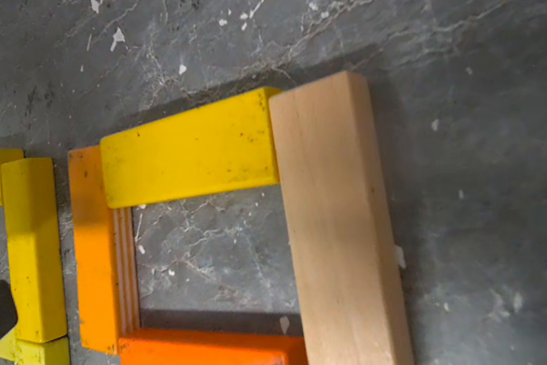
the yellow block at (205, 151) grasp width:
29 millimetres
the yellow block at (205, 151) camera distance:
159 millimetres
